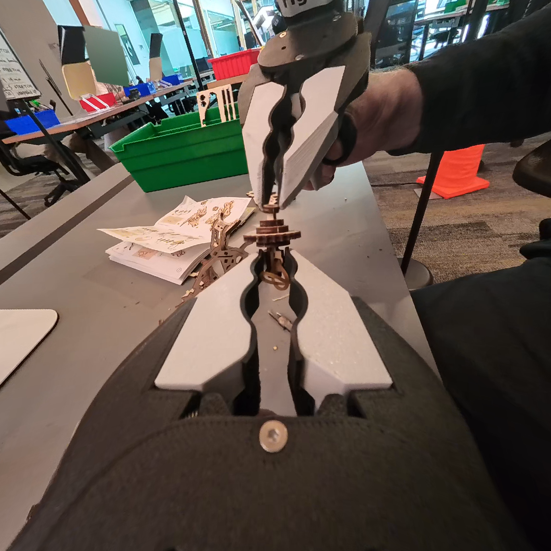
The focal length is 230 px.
d_depth(the green bin seen at [184, 155], the part-built wooden model seen at [220, 256]):
23.2 cm.
the wooden gear assembly seen at [271, 237]–the green bin seen at [184, 155] distance:
44.6 cm.
closer to camera (the grey table seen at [89, 298] vs the wooden gear assembly seen at [271, 237]):
The wooden gear assembly.
